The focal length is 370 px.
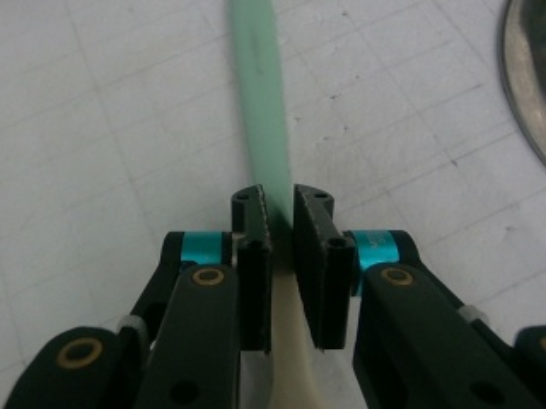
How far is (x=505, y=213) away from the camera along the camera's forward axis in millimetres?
117

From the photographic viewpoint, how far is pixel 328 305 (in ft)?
0.242

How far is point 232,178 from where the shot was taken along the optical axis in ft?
0.392

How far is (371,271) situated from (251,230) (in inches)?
0.96

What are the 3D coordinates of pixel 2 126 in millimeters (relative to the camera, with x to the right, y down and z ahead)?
(-97, -28, 125)

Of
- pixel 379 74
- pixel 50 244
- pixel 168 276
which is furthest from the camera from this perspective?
pixel 379 74

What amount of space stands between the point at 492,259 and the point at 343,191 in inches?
1.83

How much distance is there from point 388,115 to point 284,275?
2.67 inches

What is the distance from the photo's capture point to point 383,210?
117mm

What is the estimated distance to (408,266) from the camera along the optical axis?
0.072 metres

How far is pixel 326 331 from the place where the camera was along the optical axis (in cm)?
7.6

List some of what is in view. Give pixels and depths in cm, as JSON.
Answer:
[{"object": "mint-green utensil", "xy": [261, 103], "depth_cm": 12.8}]

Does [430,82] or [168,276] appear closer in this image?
[168,276]

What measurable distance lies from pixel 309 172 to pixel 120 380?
0.278 ft

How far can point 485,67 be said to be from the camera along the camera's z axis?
0.133 meters

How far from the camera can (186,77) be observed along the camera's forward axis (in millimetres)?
131

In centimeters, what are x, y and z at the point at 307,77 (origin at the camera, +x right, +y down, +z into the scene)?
(1.2, -4.5, 13.1)

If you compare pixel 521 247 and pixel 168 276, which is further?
pixel 521 247
